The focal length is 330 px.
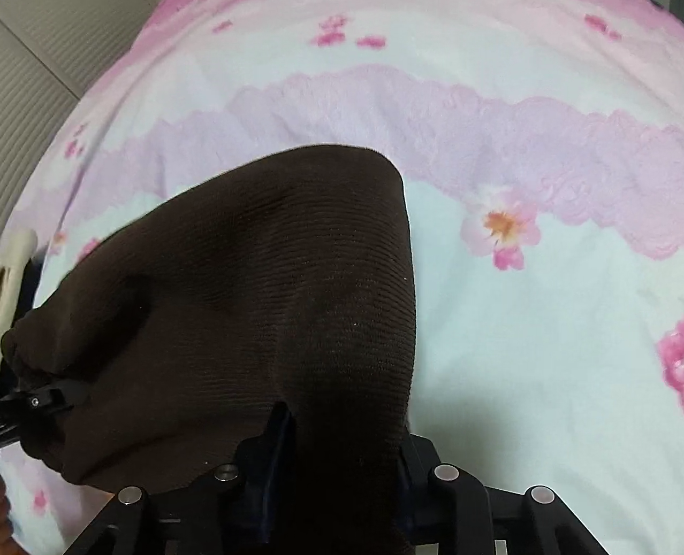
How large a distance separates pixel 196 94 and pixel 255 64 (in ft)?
0.282

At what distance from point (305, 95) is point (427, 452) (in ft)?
0.949

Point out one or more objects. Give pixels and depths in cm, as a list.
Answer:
- flowered bed [570, 328]: 16.1 cm

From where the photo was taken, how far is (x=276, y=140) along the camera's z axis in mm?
259

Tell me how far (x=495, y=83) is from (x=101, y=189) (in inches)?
18.78

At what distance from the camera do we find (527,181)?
0.650 ft

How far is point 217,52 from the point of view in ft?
1.213

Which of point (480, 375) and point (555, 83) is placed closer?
point (480, 375)

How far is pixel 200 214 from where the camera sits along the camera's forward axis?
0.422 feet

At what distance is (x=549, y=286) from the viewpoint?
173 mm

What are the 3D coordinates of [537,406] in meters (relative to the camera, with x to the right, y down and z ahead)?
(0.109, 0.067, 0.149)

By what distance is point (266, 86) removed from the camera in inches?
11.55

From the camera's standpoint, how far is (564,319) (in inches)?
6.43

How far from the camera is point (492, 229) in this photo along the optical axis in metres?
0.193

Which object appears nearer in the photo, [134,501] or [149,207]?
[134,501]

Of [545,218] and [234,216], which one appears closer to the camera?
[234,216]

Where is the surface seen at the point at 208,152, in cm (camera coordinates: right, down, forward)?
(-12.7, -12.6, 28.7)

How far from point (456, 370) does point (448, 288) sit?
0.046m
